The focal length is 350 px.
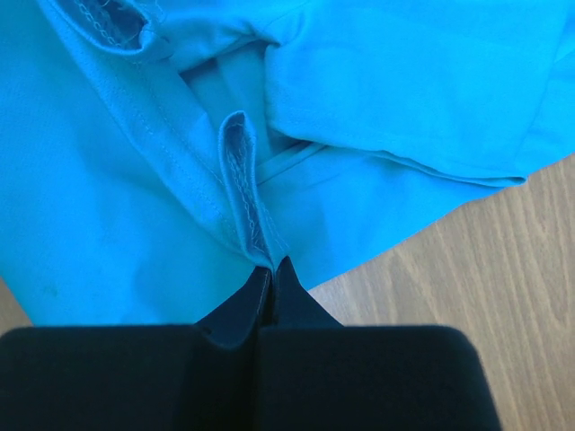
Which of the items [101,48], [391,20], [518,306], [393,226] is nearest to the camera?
[101,48]

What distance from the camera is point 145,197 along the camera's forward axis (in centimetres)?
18.0

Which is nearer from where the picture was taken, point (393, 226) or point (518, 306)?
point (393, 226)

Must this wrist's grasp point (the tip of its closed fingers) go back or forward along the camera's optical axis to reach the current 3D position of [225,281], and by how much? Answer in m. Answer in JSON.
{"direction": "forward", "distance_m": 0.041}

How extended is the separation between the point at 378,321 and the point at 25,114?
220 mm

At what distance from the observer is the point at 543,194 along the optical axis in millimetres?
213

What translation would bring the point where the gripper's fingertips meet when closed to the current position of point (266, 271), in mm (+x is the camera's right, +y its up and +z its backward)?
(-2, 0, 24)

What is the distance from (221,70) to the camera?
17.9 cm

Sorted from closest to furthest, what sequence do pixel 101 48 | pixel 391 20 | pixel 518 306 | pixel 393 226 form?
pixel 101 48, pixel 391 20, pixel 393 226, pixel 518 306

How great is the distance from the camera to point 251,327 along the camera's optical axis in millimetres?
77

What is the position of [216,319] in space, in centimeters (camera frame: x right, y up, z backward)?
(-1.8, -2.4, -8.3)

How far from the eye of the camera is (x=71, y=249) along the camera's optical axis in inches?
7.09

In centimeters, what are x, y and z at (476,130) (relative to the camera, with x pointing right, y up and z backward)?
(10.1, 4.7, -19.0)

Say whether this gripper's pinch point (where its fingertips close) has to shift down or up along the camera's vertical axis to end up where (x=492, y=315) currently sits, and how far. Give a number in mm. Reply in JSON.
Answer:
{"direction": "down", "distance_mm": 43}

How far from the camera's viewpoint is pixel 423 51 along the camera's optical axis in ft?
0.59

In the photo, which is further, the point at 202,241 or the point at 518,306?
the point at 518,306

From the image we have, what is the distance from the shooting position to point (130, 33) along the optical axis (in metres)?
0.16

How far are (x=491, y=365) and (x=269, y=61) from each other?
0.23 meters

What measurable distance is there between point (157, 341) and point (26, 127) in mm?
187

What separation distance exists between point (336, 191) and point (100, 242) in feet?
0.42

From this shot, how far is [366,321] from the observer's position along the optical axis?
8.47 inches

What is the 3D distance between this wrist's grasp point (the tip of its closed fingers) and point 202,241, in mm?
56

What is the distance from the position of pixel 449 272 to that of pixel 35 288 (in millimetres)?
233

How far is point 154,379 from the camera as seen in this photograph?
0.03m

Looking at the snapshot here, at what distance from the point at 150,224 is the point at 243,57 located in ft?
0.32

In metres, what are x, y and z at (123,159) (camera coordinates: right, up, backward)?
(-0.083, 0.029, -0.175)

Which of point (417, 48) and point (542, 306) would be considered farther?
point (542, 306)
